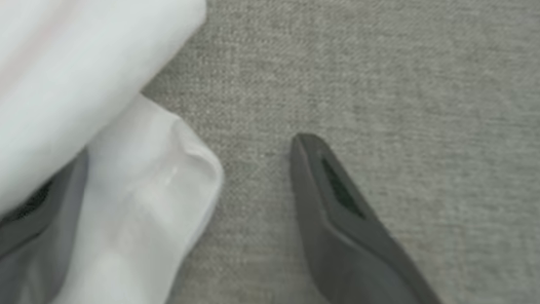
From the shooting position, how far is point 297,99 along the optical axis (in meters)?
0.108

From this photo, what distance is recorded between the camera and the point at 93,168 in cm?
9.3

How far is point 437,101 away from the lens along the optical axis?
0.114 metres

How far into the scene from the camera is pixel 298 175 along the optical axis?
0.098 metres

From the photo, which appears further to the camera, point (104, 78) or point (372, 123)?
point (372, 123)

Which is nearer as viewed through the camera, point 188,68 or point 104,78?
point 104,78

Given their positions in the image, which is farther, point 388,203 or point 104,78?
point 388,203

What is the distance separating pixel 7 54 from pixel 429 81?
8.7 centimetres

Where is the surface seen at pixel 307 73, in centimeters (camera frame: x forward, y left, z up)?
(11.0, -0.8, 1.7)

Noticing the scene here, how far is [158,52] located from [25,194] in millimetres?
33

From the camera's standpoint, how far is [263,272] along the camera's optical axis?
3.74 inches

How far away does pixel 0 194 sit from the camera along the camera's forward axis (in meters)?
0.076

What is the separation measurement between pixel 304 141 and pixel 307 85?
0.015 m

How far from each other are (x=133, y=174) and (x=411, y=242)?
5.4 cm

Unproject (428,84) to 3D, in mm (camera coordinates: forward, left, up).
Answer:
(115, -33, 15)

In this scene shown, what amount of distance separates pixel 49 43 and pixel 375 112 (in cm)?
6.7

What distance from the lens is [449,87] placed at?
4.55 inches

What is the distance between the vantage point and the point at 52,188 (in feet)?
0.269

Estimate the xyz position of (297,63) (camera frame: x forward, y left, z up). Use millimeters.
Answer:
(111, -6, 19)

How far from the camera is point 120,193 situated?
0.093 metres

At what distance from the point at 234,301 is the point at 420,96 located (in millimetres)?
58
